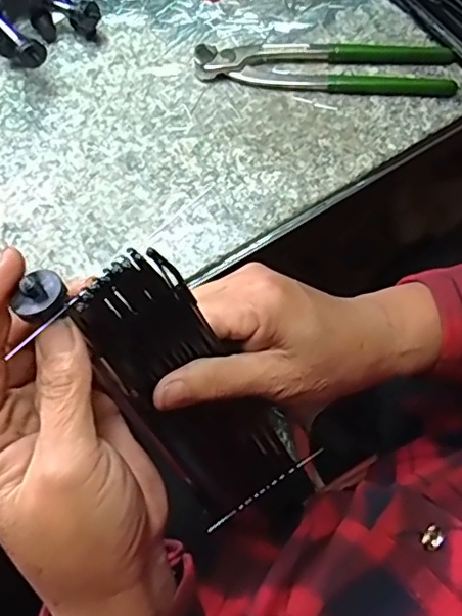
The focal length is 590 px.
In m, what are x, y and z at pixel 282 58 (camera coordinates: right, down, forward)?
(0.041, -0.198, 0.445)

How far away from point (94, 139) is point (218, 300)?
0.225m

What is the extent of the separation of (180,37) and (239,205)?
161 millimetres

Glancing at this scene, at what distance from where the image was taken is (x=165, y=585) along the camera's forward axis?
26.4 centimetres

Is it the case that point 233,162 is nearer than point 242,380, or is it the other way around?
point 242,380

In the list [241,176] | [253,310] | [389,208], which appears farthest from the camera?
[389,208]

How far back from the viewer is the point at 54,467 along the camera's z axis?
0.215m

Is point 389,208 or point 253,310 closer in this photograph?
point 253,310

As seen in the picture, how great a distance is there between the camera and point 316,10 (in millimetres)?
466

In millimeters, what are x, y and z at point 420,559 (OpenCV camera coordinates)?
(90, 118, 281)

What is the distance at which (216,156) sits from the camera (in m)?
0.427

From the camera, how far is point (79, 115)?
0.443 m

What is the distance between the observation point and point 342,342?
0.280 meters

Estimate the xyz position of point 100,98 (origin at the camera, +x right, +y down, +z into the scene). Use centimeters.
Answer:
(-9.9, -16.2, 44.7)

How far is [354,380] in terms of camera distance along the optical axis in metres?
0.289

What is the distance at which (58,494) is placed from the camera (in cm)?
21.5

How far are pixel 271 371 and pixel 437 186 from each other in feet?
2.058

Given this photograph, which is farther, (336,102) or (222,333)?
(336,102)

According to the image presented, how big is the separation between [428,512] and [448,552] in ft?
0.076

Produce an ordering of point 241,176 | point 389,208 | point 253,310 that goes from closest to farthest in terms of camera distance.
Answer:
1. point 253,310
2. point 241,176
3. point 389,208

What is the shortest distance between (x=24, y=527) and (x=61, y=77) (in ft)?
1.159

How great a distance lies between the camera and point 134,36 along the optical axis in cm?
46.6

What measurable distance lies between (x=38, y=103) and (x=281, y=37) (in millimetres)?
197
